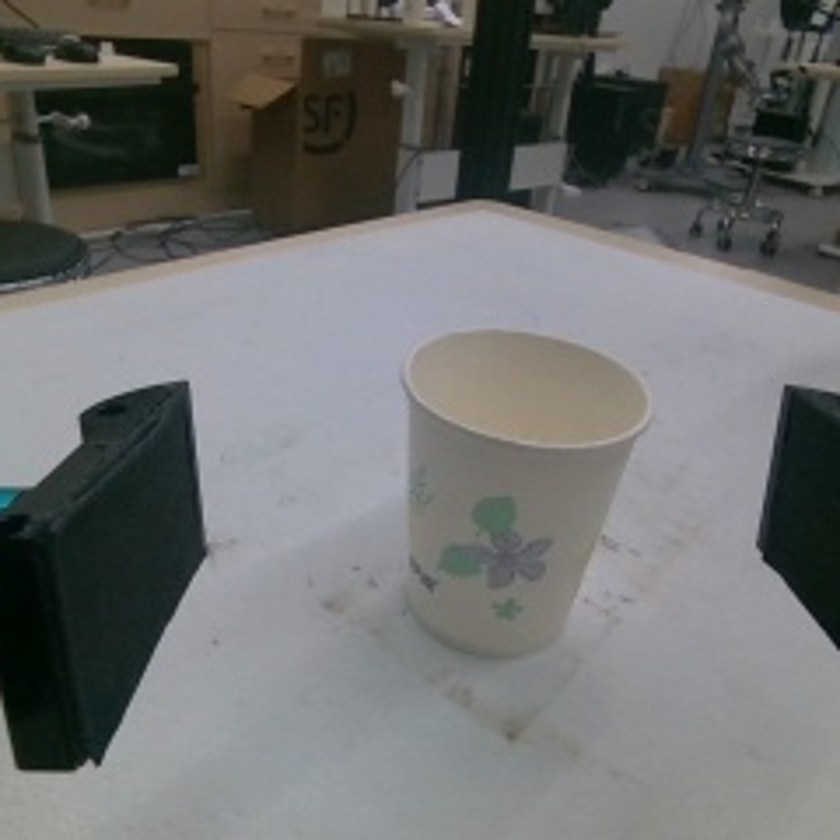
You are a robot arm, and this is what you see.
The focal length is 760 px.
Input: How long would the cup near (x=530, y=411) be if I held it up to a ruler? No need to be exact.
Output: 0.10m.
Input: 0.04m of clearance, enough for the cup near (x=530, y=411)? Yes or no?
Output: No.
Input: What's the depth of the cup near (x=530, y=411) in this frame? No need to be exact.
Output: 0.24m.
